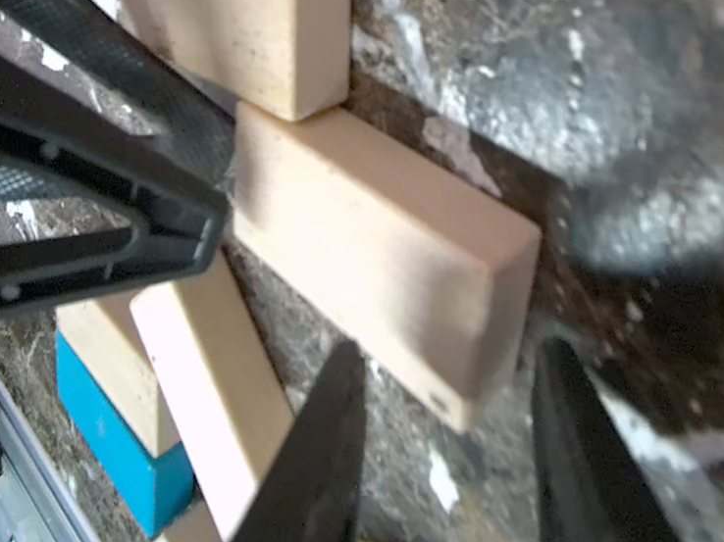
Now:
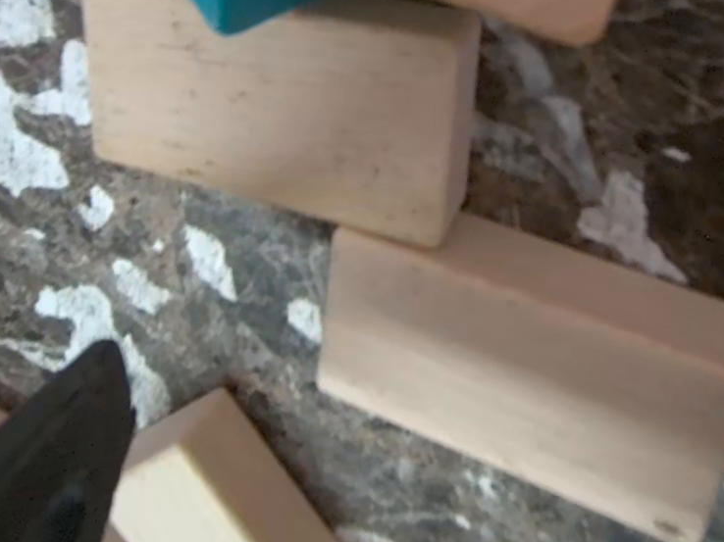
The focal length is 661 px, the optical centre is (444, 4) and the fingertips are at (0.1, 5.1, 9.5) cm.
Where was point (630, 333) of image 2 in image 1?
[408, 214]
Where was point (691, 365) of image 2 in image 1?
[450, 250]
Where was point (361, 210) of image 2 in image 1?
[247, 85]
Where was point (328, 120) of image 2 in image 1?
[226, 10]
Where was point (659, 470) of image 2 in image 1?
[434, 348]
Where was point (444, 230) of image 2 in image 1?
[301, 110]
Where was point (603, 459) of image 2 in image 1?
[403, 331]
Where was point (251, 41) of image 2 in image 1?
out of view
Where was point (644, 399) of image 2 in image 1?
[419, 277]
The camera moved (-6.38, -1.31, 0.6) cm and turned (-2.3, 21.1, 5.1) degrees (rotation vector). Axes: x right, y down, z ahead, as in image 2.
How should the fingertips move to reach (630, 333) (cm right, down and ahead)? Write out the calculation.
Match in image 1: (408, 214)
Lens distortion: small
With the camera's turn undone = (408, 214) rotated by (2.3, -21.1, -5.1) degrees = (169, 216)
Parallax in x = 169 - 630 = -461 px
Pixels from centre = 169 - 444 = -275 px
Depth = (focal length * move right - pixels from centre * move ahead) / parallax = (661 * (-6.38) - (-275) * 0.6) / (-461) = (-4217.18 - (-165)) / (-461) = -4052.18 / (-461) = 8.8 cm
Right of the camera: about 2.5 cm
Down from the camera: about 4.1 cm
Offset = (right, down, depth) - fingertips = (2.5, 4.1, 8.8) - (0.1, 5.1, 9.5) = (2.4, -1.0, -0.7) cm
Between the fingers? maybe
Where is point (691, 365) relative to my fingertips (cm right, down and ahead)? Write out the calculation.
Match in image 1: (450, 250)
Lens distortion: small
With the camera's turn undone = (450, 250) rotated by (2.3, -21.1, -5.1) degrees = (221, 244)
Parallax in x = 221 - 691 = -470 px
Pixels from centre = 221 - 444 = -223 px
Depth = (focal length * move right - pixels from centre * move ahead) / parallax = (661 * (-6.38) - (-223) * 0.6) / (-470) = (-4217.18 - (-133.8)) / (-470) = -4083.38 / (-470) = 8.7 cm
Right of the camera: about 3.3 cm
Down from the camera: about 4.4 cm
Offset = (right, down, depth) - fingertips = (3.3, 4.4, 8.7) - (0.1, 5.1, 9.5) = (3.2, -0.7, -0.8) cm
Between the fingers? maybe
